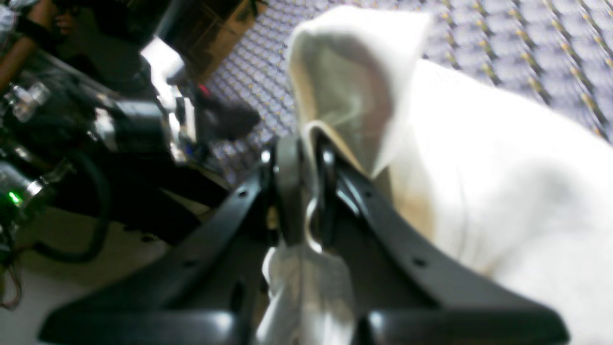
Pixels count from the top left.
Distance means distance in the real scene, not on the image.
Calculate the distance from the spot at pixel (611, 75) to the spot at pixel (161, 32).
=> 76.0 centimeters.
How far is the spot at pixel (473, 21) from me, looking through this camera?
=> 25.8 centimeters.
Could you check which is nearer to the camera, the spot at pixel (238, 77) or the spot at pixel (161, 32)?
=> The spot at pixel (238, 77).
what depth is the spot at pixel (398, 279) at
=> 5.9 centimeters.
Estimate, in the real 3D scene, the distance from the spot at pixel (473, 21) to the spot at pixel (398, 279).
=> 30.2 centimeters.
Along the viewing direction, how far away is the spot at pixel (611, 75)?
=> 18.0 centimeters.
Pick the farther one: the spot at pixel (493, 28) or the spot at pixel (581, 98).
=> The spot at pixel (493, 28).
How far does the spot at pixel (493, 28) sit from the spot at pixel (581, 98)?
=> 10.4 centimeters.
